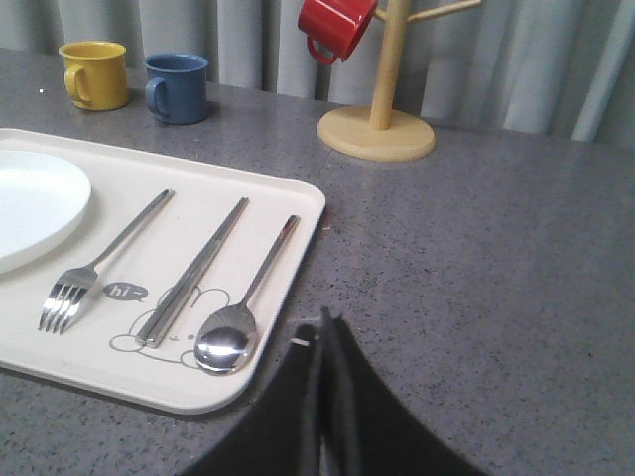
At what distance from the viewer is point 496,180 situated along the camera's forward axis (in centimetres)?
54.8

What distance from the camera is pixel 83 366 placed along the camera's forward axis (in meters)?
0.295

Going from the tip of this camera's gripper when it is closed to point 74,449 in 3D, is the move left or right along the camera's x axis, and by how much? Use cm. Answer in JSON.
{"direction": "left", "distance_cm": 12.6}

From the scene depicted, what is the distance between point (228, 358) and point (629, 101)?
2.077ft

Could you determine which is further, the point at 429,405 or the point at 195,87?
the point at 195,87

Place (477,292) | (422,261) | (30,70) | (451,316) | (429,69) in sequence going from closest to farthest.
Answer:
(451,316) < (477,292) < (422,261) < (429,69) < (30,70)

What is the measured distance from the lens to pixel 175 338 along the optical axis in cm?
31.9

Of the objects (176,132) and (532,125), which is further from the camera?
(532,125)

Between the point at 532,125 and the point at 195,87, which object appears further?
the point at 532,125

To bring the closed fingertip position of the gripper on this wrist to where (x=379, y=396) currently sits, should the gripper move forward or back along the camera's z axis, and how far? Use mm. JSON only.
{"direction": "back", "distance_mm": 36}

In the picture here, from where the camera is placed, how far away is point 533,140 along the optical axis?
655 millimetres

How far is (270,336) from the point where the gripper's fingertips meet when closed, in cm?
21.8

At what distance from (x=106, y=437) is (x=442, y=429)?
0.183 meters

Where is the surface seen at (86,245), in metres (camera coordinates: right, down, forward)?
(-0.181, 0.015, 0.390)

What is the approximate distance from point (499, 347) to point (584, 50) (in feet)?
1.568

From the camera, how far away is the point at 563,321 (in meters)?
0.362

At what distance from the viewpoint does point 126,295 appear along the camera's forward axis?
1.142 ft

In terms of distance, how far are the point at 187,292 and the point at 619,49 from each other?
1.938 ft

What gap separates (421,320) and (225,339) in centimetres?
13.9

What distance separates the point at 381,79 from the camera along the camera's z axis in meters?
0.578

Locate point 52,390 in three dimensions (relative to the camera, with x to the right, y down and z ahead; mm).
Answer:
(-150, 93, 281)

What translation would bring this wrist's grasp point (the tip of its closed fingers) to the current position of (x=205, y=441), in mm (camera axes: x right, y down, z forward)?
(-61, 83, 146)

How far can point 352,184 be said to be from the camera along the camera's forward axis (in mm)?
513

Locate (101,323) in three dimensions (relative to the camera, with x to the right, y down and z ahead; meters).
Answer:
(-0.140, 0.064, 0.324)

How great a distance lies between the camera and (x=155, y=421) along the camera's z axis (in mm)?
270

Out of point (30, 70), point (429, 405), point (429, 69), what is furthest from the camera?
point (30, 70)

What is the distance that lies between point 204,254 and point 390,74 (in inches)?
12.61
